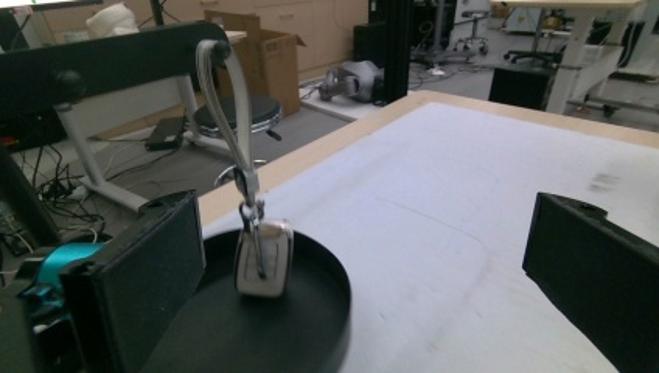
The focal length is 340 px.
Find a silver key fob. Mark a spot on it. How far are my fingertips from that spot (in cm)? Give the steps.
Where the fingertips would meet: at (358, 208), depth ≈ 11.4 cm
Silver key fob: at (264, 257), depth ≈ 25.6 cm
Forward = object depth − fingertip depth = 25.6 − 11.4 = 14.2 cm
Right of the fingertips ≈ -5.9 cm
Down from the fingertips ≈ 4.6 cm
Straight-line distance = √(forward² + right² + down²) = √(14.2² + (-5.9)² + 4.6²) = 16.1 cm
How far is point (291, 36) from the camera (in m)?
2.098
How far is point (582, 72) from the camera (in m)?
1.748
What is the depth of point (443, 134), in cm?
51.6
